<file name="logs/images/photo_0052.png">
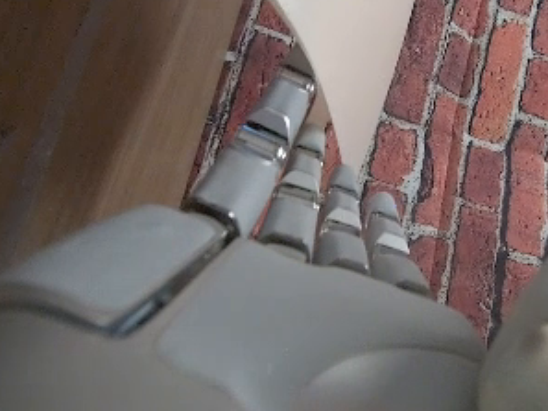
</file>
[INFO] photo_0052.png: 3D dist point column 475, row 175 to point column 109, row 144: 43.8 cm
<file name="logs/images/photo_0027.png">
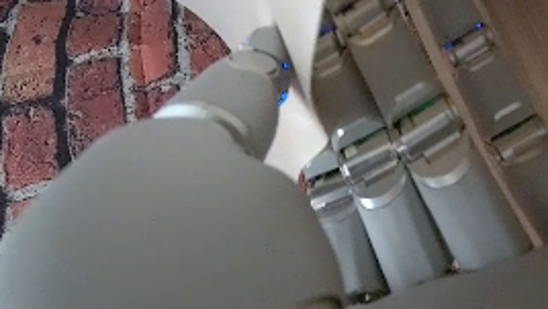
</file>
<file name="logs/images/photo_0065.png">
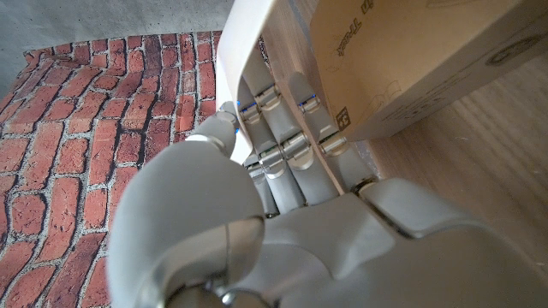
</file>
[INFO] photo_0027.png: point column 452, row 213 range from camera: 9.4 cm
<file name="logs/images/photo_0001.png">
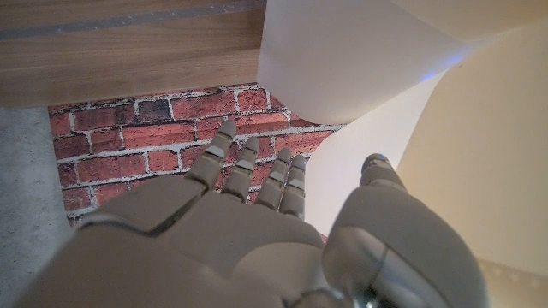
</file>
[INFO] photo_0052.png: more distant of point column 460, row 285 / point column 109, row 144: point column 460, row 285
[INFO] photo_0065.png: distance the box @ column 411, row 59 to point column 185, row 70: 79.0 cm
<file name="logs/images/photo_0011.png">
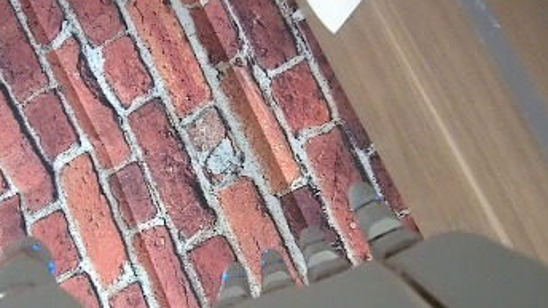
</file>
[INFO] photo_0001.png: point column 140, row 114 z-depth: 54.5 cm
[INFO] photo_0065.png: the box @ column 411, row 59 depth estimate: 11.3 cm
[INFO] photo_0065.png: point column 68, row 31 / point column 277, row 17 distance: 90.1 cm
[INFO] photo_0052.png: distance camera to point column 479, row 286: 50.1 cm
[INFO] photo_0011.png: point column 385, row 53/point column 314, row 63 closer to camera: point column 385, row 53
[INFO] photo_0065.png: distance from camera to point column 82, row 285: 37.8 cm
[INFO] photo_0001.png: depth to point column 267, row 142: 55.9 cm
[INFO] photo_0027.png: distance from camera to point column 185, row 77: 57.2 cm
